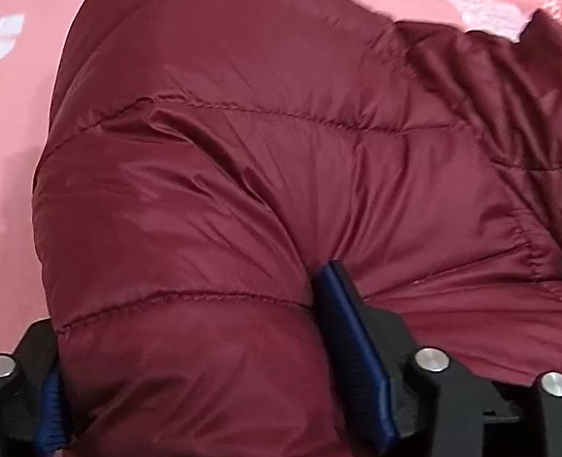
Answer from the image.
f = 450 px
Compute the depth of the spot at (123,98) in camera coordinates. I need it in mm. about 114 millimetres
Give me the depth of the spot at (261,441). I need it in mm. about 77 millimetres
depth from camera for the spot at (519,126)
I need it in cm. about 17.1 centimetres
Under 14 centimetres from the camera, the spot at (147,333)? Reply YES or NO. YES
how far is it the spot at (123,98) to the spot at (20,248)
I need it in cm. about 12.3 centimetres
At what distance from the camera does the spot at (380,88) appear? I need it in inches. about 6.2 inches
